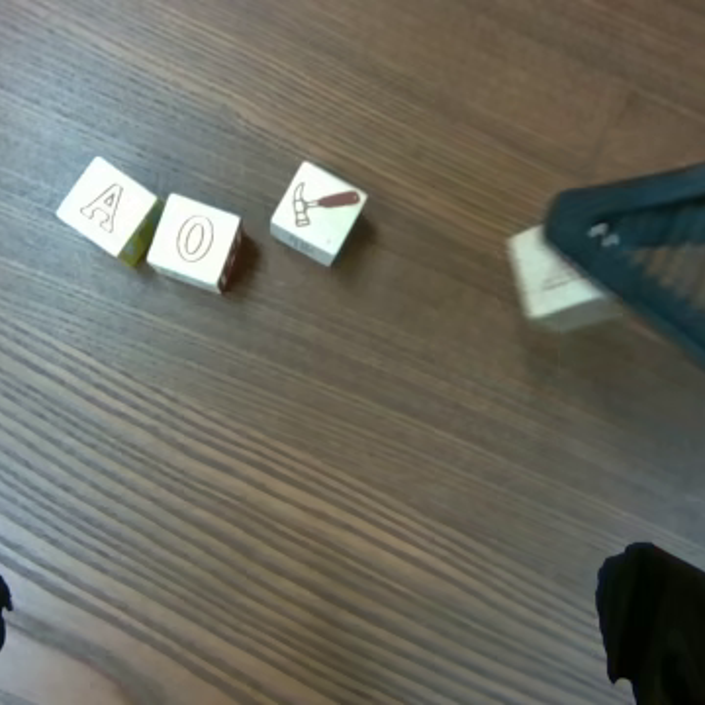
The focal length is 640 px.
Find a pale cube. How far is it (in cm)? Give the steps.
Position in the image: (324, 202)
Edges: (298, 249), (336, 178)
Size in the image = sqrt((336 - 298)^2 + (249 - 178)^2) = 81 px
Actual size ≈ 3.2 cm
Depth = focal length * actual size / size in the image = 640 * 3.2 / 81 = 25.3 cm
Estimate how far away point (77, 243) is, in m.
0.283
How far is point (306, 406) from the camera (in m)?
0.287
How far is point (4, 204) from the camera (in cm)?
28.1
